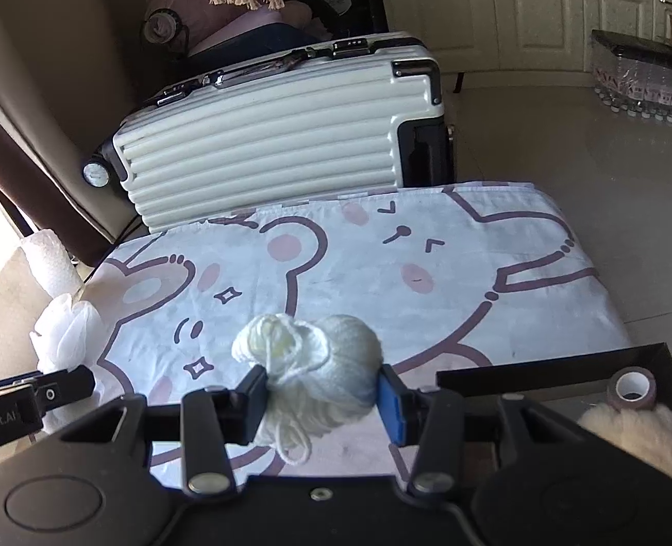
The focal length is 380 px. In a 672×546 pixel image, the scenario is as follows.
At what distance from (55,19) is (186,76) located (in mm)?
298

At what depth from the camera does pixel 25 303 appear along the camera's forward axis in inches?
16.48

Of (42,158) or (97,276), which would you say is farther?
(97,276)

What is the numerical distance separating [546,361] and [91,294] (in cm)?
61.6

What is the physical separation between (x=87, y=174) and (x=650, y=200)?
112.0 cm

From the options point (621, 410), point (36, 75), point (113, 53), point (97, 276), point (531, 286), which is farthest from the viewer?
point (113, 53)

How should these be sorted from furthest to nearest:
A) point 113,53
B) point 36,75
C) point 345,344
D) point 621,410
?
point 113,53, point 36,75, point 621,410, point 345,344

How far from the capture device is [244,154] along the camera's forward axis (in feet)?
1.619

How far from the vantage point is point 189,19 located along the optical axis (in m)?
0.562

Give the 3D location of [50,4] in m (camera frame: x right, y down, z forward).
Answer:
(-0.499, -0.482, 0.405)

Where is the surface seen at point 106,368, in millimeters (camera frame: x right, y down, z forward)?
(-286, 119, 409)

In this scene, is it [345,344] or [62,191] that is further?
[62,191]

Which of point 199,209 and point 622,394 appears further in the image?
point 199,209

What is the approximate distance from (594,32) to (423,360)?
136.7 centimetres

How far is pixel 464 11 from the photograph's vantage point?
0.977 metres

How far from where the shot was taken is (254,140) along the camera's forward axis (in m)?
0.477

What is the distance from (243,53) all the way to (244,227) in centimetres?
33.0

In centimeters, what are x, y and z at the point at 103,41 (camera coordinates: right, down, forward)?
(-46.9, -47.7, 57.1)

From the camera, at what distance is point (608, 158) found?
2.560 ft

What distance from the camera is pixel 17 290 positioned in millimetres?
407

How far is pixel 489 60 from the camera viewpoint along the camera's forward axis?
3.579ft

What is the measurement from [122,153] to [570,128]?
110.7 cm

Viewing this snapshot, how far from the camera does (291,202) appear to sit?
53.1 cm
